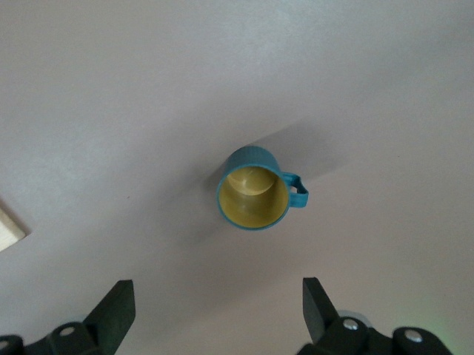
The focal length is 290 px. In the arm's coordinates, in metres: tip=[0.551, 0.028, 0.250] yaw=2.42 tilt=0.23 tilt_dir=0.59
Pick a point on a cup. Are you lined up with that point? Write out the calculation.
Cup: pixel (255, 196)
Spot straight below the gripper: (239, 159)
Error right in the image ≈ 0.023 m
Error up in the image ≈ -0.055 m
Image right, in the arm's axes = (cos(yaw), sin(yaw)) = (cos(2.42), sin(2.42)) = (-0.751, 0.661)
Image up, in the arm's axes = (-sin(yaw), cos(yaw)) = (-0.661, -0.751)
Move = error right × image right + error up × image up = 0.023 × (-0.751, 0.661) + (-0.055) × (-0.661, -0.751) = (0.019, 0.057) m
New position = tip + move = (0.551, 0.028) + (0.019, 0.057) = (0.570, 0.085) m
Distance to move = √(0.019² + 0.057²) = 0.060 m
Lined up (within 0.02 m)? 0.060 ≥ 0.02, so no
